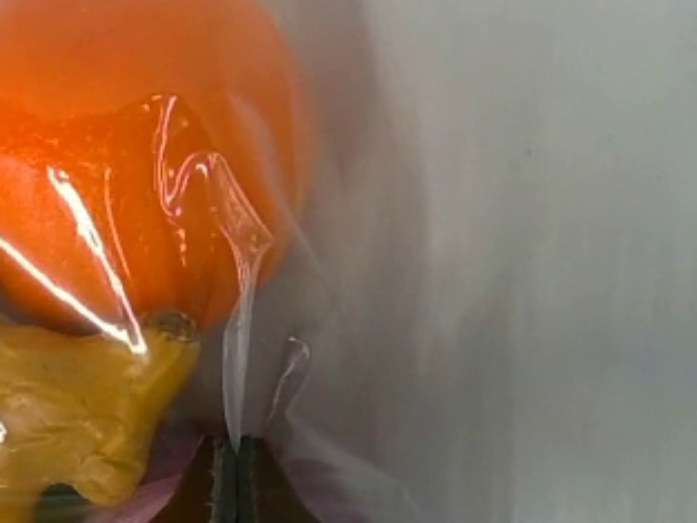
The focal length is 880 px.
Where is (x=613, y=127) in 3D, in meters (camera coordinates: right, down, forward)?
(0.047, -0.024, 0.166)

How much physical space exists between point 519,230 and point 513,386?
0.101 ft

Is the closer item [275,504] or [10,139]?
[275,504]

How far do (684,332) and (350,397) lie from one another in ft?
0.226

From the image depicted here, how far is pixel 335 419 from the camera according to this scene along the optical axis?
0.195 metres

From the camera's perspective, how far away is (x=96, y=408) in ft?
0.429

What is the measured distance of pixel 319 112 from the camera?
0.193 metres

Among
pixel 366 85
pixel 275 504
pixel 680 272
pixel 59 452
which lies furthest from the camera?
pixel 366 85

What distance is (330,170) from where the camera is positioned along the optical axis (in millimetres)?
192

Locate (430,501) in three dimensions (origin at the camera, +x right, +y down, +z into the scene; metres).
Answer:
(0.017, 0.051, 0.185)

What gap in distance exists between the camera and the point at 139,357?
0.432 feet

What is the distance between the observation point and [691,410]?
0.532 ft

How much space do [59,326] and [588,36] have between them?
107 millimetres

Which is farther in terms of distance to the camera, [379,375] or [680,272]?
[379,375]

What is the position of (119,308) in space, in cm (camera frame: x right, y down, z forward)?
(-3.6, 0.7, 13.3)

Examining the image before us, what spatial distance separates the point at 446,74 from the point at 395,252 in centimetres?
3.7

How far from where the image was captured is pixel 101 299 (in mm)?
133

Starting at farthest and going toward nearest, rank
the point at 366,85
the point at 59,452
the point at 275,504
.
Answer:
the point at 366,85 → the point at 59,452 → the point at 275,504

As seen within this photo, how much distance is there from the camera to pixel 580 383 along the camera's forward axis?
0.171m

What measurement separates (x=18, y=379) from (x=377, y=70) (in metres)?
0.098

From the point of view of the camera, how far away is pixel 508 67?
17.4 cm

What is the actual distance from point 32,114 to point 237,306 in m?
0.045

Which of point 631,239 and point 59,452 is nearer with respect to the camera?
point 59,452
